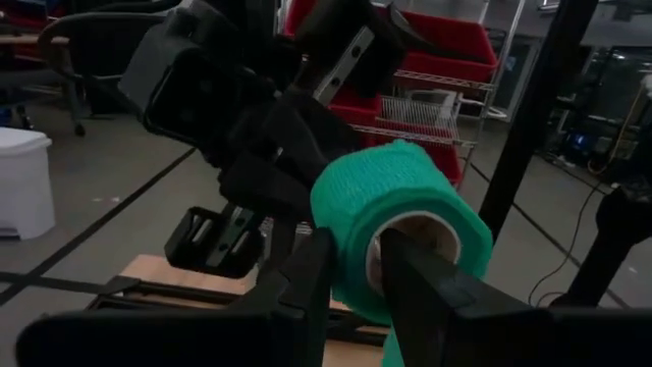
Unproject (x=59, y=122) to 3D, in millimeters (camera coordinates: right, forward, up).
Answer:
(-3040, 3691, 717)

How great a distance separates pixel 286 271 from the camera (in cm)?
7.3

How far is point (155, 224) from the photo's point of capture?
7.418 ft

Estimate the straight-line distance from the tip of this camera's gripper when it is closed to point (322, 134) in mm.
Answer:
75

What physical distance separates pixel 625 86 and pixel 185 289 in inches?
227.46

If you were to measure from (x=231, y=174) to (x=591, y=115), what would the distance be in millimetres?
5981

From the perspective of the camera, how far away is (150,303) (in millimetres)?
703

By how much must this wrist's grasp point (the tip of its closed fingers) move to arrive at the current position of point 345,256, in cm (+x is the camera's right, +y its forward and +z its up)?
(-0.5, -1.0, -0.2)

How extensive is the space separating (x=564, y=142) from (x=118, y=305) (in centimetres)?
590.8

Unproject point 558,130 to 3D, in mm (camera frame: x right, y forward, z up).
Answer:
(3541, 5012, 847)

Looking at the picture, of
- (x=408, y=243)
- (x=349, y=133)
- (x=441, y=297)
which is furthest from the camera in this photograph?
(x=349, y=133)

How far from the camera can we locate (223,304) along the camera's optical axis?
0.736 meters

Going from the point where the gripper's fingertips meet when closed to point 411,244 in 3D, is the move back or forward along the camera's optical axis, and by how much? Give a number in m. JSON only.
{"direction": "back", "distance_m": 0.018}

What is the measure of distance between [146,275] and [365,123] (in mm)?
1505

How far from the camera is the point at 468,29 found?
6.350ft

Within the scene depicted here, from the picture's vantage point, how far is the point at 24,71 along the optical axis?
114.67 inches

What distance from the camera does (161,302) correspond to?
0.712 metres

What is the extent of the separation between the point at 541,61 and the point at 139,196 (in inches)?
108.75

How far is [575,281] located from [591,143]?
5117 millimetres

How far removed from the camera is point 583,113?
15.664 ft

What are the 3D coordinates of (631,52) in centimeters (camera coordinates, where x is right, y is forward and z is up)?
(397.1, 428.3, 175.1)

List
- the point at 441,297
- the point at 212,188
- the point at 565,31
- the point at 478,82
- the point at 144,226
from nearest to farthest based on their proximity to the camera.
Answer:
1. the point at 441,297
2. the point at 565,31
3. the point at 478,82
4. the point at 144,226
5. the point at 212,188

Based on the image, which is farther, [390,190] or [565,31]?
[565,31]

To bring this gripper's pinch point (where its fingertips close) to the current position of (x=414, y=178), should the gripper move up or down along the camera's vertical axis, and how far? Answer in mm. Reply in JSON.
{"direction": "up", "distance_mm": 21}

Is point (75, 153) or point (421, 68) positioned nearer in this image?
point (421, 68)

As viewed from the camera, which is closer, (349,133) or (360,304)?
(360,304)

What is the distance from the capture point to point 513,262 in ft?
8.070
